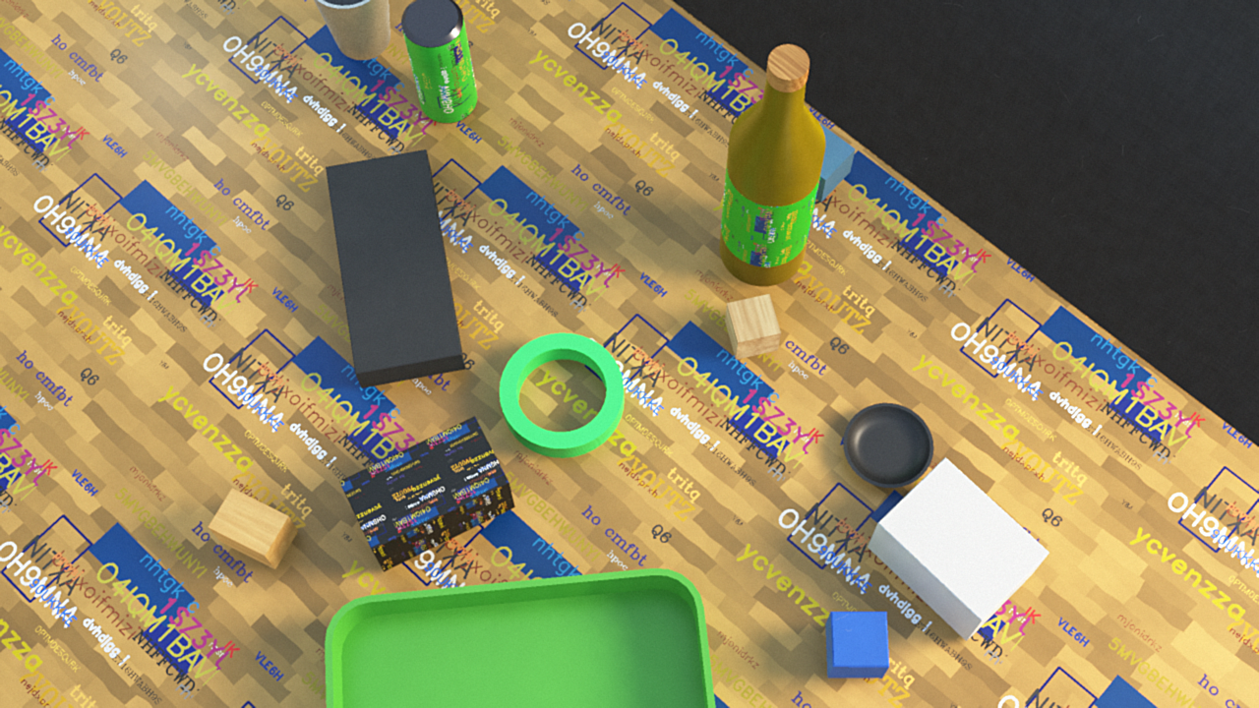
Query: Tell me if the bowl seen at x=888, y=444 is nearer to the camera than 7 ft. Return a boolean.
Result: true
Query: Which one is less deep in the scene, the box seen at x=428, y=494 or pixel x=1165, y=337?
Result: the box seen at x=428, y=494
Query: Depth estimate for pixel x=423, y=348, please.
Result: 4.6 ft
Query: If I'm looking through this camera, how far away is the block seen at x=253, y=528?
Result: 4.4 ft
